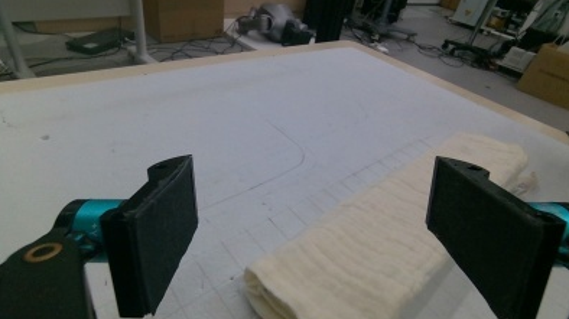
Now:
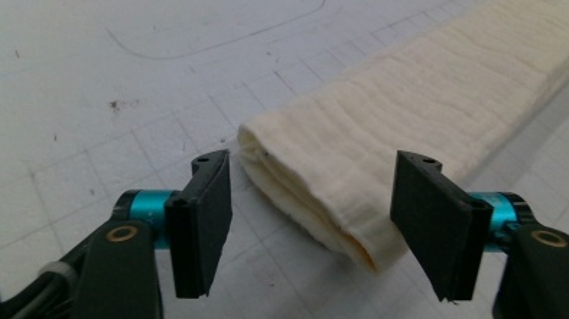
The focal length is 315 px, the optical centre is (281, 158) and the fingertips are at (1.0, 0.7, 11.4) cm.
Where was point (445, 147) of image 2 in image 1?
[396, 276]
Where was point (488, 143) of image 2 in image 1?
[428, 270]
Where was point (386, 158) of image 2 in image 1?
[353, 286]
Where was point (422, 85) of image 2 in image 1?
[377, 227]
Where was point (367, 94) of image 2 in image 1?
[337, 237]
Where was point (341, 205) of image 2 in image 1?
out of view
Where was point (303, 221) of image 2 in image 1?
out of view
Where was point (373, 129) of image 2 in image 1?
[342, 264]
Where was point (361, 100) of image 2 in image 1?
[333, 242]
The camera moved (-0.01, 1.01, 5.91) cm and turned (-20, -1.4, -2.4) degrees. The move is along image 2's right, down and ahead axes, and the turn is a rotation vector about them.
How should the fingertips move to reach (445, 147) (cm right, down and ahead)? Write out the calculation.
Match in image 1: (396, 276)
Lens distortion: small
Corrected for the turn = (396, 276) rotated by (20, 1.4, 2.4) degrees = (394, 166)
Shift in x = 394 - 445 = -51 px
Pixels from centre = 394 - 281 = 113 px
Depth = (focal length · move right - pixels from centre · move ahead) / shift = (315 · (-0.01) - 113 · 5.91) / (-51) = (-3.15 - 667.83) / (-51) = -670.98 / (-51) = 13.2 cm
Right of the camera = (x - centre x) · depth / focal length = (445 - 281) · 13.2 / 315 = 6.9 cm
Down from the camera = (y - centre y) · depth / focal length = (147 - 158) · 13.2 / 315 = -0.5 cm
From the fingertips = (right, down, depth) - fingertips = (6.9, -0.5, 13.2) - (1.0, 0.7, 11.4) = (5.9, -1.2, 1.8) cm
Between the fingers? no
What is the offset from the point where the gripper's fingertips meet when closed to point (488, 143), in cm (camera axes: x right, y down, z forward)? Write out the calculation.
Match in image 1: (428, 270)
Lens distortion: small
Corrected for the turn = (428, 270) rotated by (20, 1.4, 2.4) degrees = (426, 162)
Shift in x = 426 - 488 = -62 px
Pixels from centre = 426 - 281 = 145 px
Depth = (focal length · move right - pixels from centre · move ahead) / shift = (315 · (-0.01) - 145 · 5.91) / (-62) = (-3.15 - 856.95) / (-62) = -860.1 / (-62) = 13.9 cm
Right of the camera = (x - centre x) · depth / focal length = (488 - 281) · 13.9 / 315 = 9.1 cm
Down from the camera = (y - centre y) · depth / focal length = (143 - 158) · 13.9 / 315 = -0.7 cm
From the fingertips = (right, down, depth) - fingertips = (9.1, -0.7, 13.9) - (1.0, 0.7, 11.4) = (8.1, -1.4, 2.5) cm
Between the fingers? no
